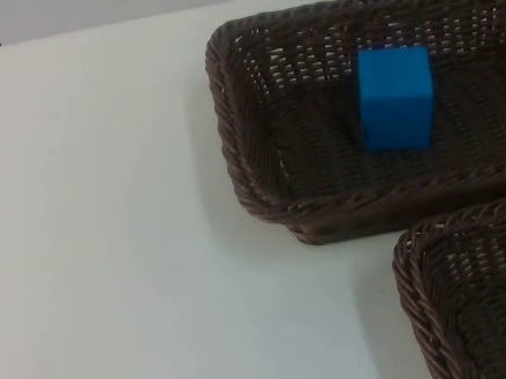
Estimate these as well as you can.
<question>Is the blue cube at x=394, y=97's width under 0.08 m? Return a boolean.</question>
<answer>true</answer>
